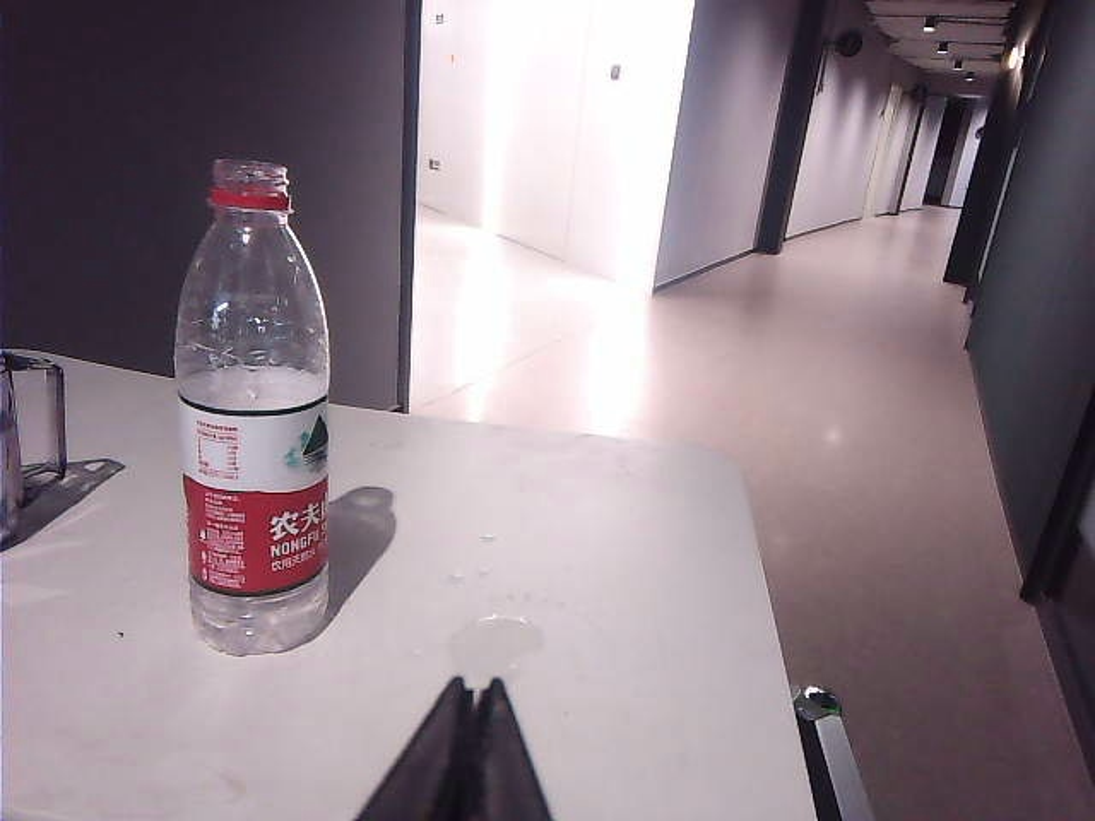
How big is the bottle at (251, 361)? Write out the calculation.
True size ≈ 23.0 cm
Edges: (251, 161), (251, 654)
Size in the image = 654 - 161 = 493 px
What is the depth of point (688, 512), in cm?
58.3
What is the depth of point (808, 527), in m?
2.33
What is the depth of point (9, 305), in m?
1.35
